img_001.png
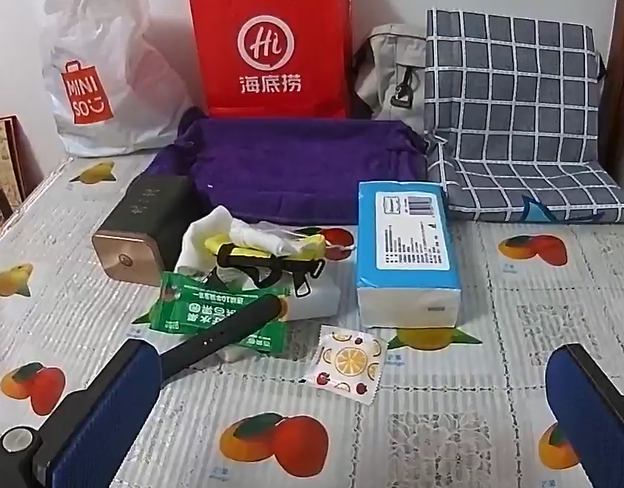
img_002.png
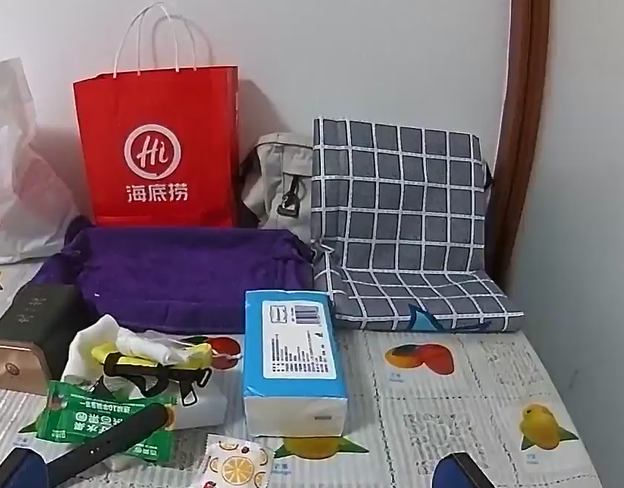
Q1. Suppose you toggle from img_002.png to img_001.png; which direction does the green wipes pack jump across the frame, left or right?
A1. Right.

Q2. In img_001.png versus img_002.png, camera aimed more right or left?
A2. Left.

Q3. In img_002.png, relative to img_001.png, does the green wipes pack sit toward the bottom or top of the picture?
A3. Bottom.

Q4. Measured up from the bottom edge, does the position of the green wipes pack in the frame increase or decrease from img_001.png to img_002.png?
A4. Decrease.

